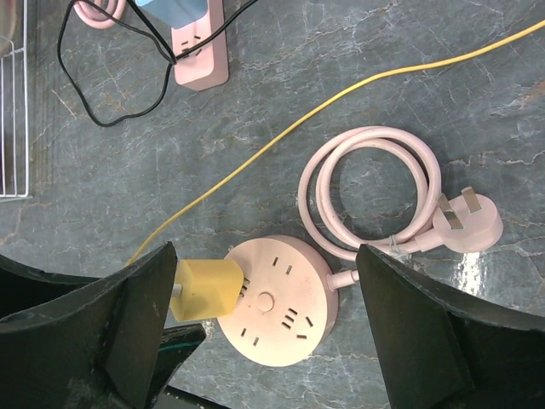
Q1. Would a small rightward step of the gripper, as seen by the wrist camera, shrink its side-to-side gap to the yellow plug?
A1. no

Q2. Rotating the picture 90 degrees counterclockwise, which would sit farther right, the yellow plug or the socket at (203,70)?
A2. the yellow plug

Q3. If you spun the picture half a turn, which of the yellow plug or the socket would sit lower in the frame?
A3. the socket

